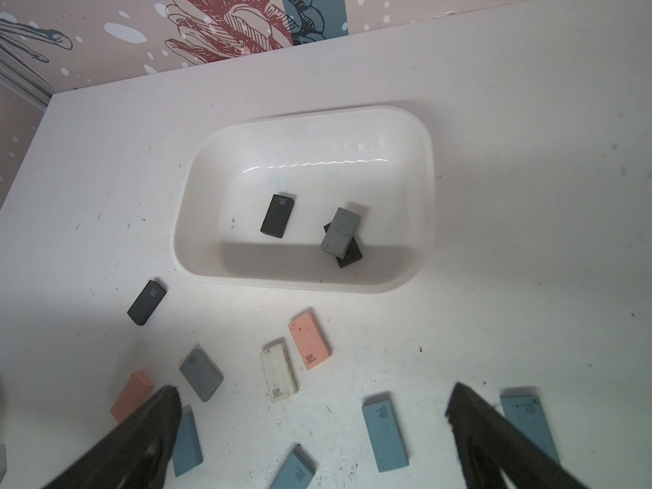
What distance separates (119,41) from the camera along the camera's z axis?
45.6 cm

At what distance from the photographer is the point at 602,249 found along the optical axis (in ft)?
0.809

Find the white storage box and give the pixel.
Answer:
(301,281)

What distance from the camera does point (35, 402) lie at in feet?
1.055

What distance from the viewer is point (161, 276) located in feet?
1.102

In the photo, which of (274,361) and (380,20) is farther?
(380,20)

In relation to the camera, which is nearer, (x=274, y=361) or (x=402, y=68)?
(x=274, y=361)

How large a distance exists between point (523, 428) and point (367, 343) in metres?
0.125

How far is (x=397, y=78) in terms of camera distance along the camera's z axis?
34.8 cm

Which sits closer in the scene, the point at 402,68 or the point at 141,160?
the point at 402,68

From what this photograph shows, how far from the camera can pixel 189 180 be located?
0.289m

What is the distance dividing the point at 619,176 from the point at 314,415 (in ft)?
1.114

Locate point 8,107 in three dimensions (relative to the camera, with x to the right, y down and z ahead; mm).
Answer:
(-620, -248, 505)

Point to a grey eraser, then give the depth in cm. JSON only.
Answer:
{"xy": [340, 232], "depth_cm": 27.7}

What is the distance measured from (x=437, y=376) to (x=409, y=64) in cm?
33.3

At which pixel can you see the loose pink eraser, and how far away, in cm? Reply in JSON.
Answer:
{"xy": [310, 339], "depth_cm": 26.4}

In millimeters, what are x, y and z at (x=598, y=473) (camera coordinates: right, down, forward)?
(191, 150, 205)

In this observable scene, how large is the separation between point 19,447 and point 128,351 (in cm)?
16.4

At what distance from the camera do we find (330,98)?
0.362 meters

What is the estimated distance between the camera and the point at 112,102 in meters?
0.470
